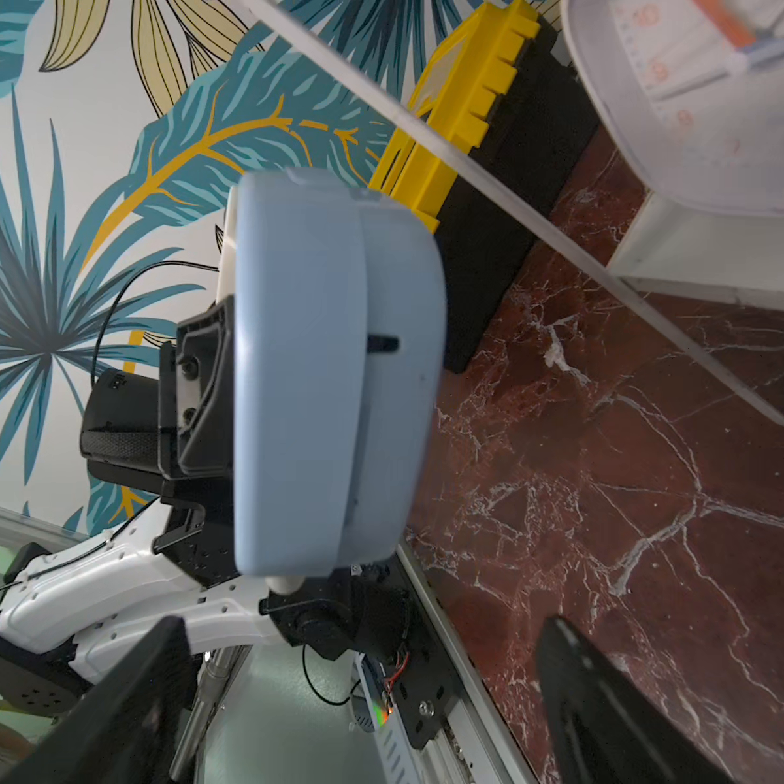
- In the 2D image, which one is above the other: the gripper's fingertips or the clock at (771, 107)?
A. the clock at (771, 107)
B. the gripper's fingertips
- A
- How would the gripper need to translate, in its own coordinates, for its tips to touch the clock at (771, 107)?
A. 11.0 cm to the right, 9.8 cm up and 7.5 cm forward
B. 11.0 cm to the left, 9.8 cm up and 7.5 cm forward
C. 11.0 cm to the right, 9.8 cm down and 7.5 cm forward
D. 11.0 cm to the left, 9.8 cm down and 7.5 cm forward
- A
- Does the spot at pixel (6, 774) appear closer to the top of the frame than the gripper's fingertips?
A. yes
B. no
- B
